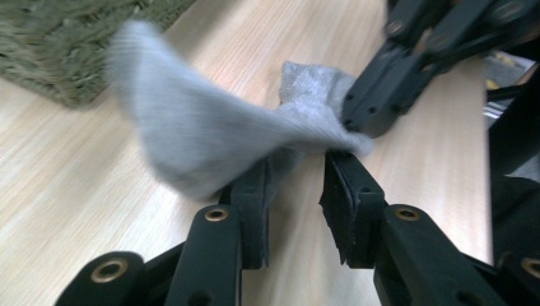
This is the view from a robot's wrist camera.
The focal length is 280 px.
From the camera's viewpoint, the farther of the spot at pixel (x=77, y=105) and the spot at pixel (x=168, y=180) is the spot at pixel (x=77, y=105).
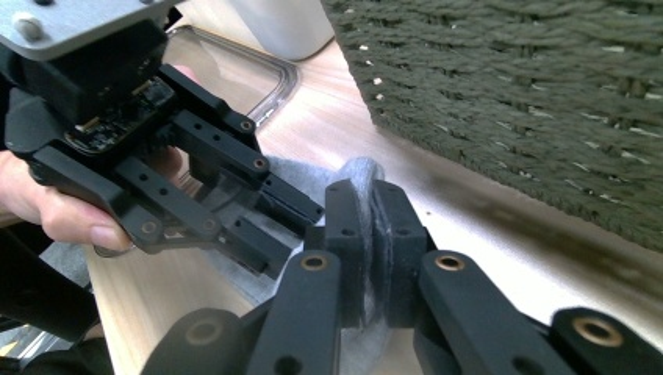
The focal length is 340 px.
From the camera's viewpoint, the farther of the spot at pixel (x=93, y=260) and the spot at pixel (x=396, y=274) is the spot at pixel (x=93, y=260).
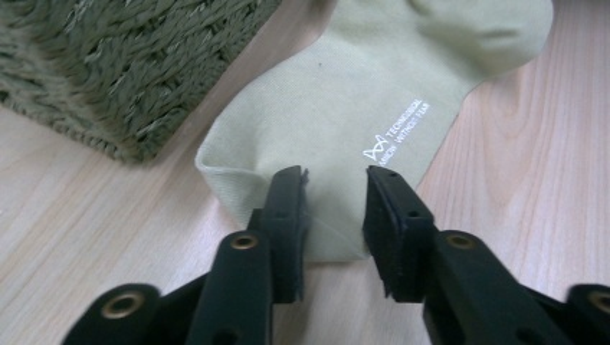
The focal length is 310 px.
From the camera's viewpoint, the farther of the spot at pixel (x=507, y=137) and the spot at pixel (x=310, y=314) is the spot at pixel (x=507, y=137).
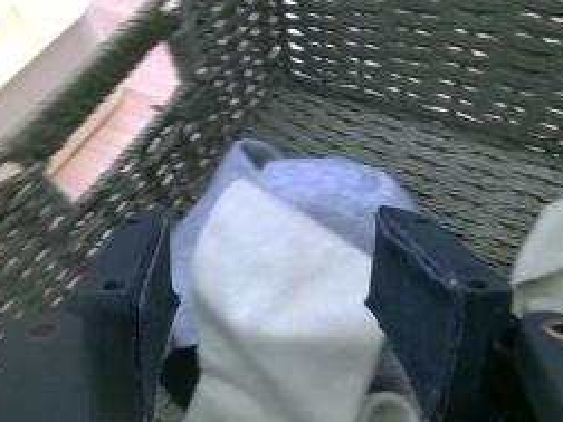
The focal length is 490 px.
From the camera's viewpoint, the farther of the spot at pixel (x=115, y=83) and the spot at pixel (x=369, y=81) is the spot at pixel (x=369, y=81).
